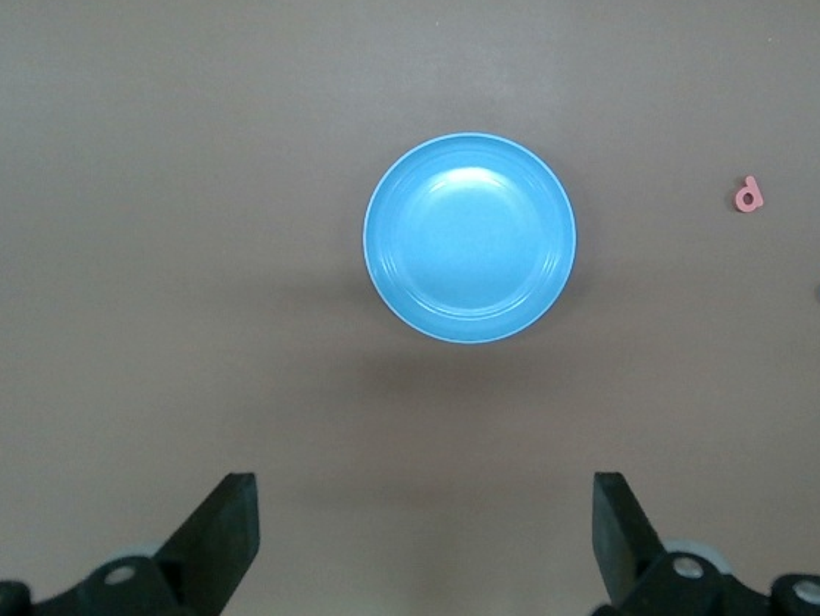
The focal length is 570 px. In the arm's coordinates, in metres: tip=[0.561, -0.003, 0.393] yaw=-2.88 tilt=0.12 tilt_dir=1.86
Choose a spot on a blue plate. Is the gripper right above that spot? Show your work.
Blue plate: at (469, 227)
Where the gripper would land: (450, 249)
Error right in the image ≈ 0.019 m
Error up in the image ≈ 0.021 m
Image right, in the arm's axes = (cos(yaw), sin(yaw)) = (cos(-2.88), sin(-2.88)) = (-0.966, -0.259)
Image up, in the arm's axes = (-sin(yaw), cos(yaw)) = (0.259, -0.966)
Move = error right × image right + error up × image up = 0.019 × (-0.966, -0.259) + 0.021 × (0.259, -0.966) = (-0.013, -0.025) m
New position = tip + move = (0.561, -0.003) + (-0.013, -0.025) = (0.548, -0.028) m
Length of the move = √((-0.013)² + (-0.025)²) = 0.028 m
Lined up (within 0.02 m)? 0.028 ≥ 0.02, so no
